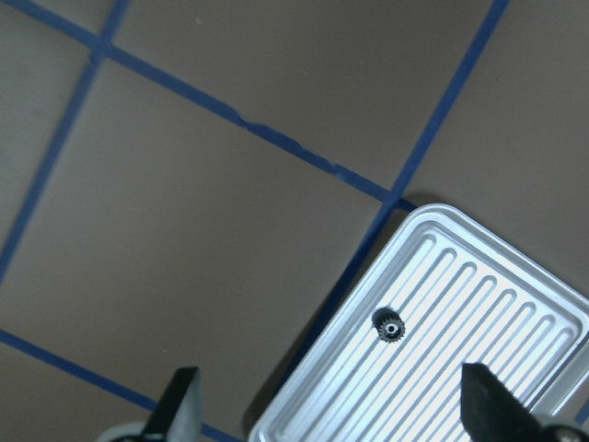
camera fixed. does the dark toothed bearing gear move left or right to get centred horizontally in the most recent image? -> Left
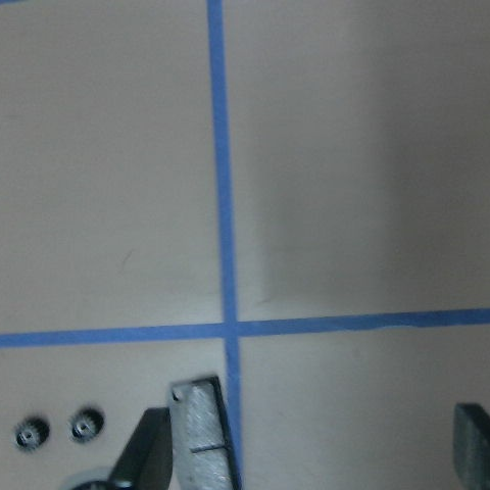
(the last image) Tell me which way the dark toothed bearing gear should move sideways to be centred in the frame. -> Right
